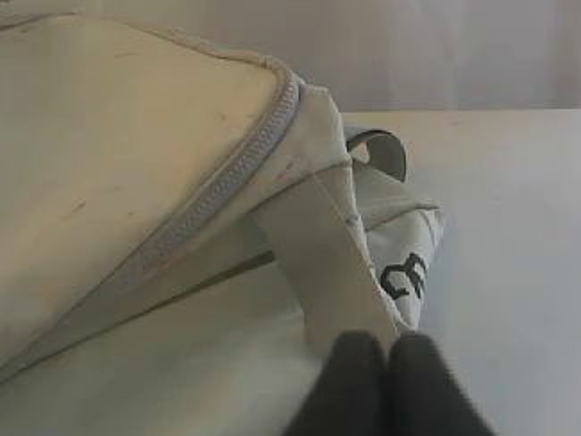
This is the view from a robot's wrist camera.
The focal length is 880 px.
### Nearer to camera: the spot at pixel [499, 67], or the spot at pixel [299, 376]?
the spot at pixel [299, 376]

### Say the depth of the spot at pixel [265, 377].
42.3 centimetres

### I need to know which of the spot at pixel [446, 8] and the spot at pixel [335, 279] is farther from the camera.
the spot at pixel [446, 8]

### How far are the spot at pixel [446, 8] and the spot at pixel [335, 279] from each other?
38.7 centimetres

### How far apart are the spot at pixel [317, 226] and the spot at pixel [265, 377] in real space, point to point?
7.8 centimetres

### What's the depth of the spot at pixel [102, 145] in this frame?
46.6 centimetres

### Depth reading at the spot at pixel [317, 226]?
44.2 centimetres

